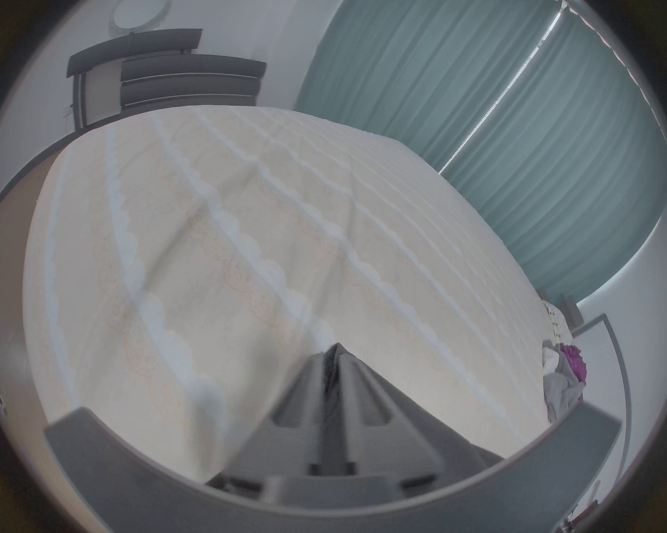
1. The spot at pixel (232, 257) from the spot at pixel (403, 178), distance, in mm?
Looks like 449 mm.
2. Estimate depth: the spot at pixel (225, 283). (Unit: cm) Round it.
11 cm from the camera.
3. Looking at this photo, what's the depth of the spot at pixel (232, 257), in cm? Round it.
About 12 cm from the camera.
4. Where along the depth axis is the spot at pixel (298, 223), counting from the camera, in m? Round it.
It's roughly 0.16 m from the lens.
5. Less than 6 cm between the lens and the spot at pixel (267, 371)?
nope
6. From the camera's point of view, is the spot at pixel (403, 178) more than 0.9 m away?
nope
